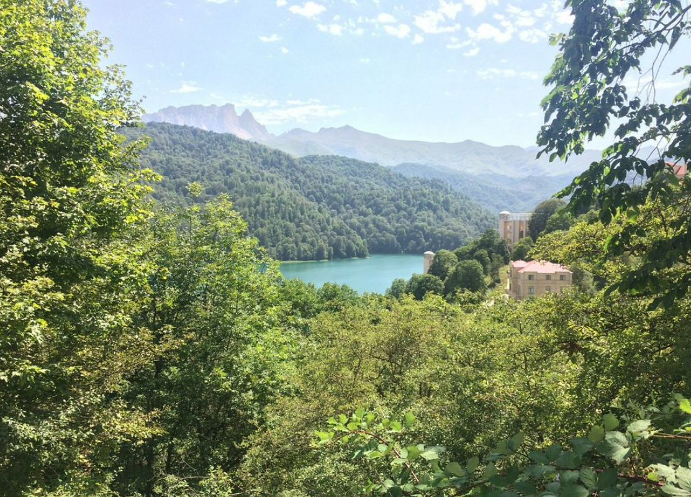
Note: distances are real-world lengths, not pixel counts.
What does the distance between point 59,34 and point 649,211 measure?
964cm

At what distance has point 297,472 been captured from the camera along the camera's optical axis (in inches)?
242

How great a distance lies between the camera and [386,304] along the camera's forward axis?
2644 cm

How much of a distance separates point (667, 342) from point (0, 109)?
350 inches

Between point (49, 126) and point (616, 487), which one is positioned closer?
point (616, 487)

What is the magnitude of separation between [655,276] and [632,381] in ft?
4.99

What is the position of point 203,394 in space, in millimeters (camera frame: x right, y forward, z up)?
(-3192, 8883, -3269)

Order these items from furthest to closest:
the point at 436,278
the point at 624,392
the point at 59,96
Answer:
the point at 436,278
the point at 59,96
the point at 624,392

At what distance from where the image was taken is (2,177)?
5.05m

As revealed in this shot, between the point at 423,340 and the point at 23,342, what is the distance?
25.4 ft

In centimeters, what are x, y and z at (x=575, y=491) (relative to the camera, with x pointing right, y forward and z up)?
(66, 114, -70)

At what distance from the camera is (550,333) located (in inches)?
213

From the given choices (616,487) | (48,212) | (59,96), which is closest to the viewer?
(616,487)

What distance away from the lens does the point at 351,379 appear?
28.6ft

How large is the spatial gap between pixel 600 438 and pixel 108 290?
724 centimetres

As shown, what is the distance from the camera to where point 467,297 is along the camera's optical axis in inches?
688

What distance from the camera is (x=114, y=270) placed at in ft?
20.9

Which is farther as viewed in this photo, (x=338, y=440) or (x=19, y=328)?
(x=19, y=328)

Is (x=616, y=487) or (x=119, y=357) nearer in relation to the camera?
(x=616, y=487)

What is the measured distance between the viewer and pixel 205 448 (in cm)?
884

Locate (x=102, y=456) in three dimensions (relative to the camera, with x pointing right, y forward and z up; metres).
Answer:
(-3.70, 6.01, -3.16)

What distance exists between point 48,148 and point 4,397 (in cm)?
364

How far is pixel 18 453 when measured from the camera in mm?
4918
